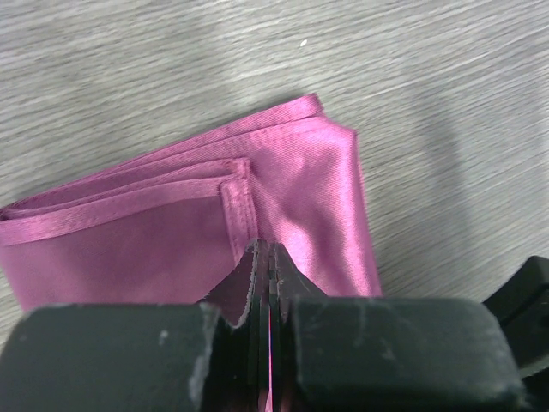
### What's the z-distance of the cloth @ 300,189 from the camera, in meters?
Roughly 0.154 m.

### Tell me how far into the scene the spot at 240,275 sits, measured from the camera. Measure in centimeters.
Close to 10.3 cm.

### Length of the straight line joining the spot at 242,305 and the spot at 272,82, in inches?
Around 4.1 in.

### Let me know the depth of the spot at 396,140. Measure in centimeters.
It's roughly 17.1 cm from the lens.

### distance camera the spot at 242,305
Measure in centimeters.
8.0 cm, roughly.

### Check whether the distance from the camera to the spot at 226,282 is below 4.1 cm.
No

